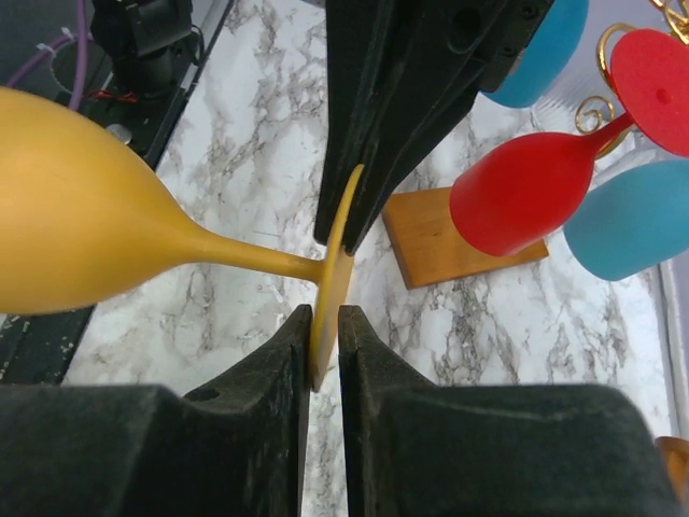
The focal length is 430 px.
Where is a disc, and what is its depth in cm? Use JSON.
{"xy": [338, 264], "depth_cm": 14.1}
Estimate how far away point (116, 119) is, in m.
0.482
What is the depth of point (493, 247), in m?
0.345
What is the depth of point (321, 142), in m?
0.554
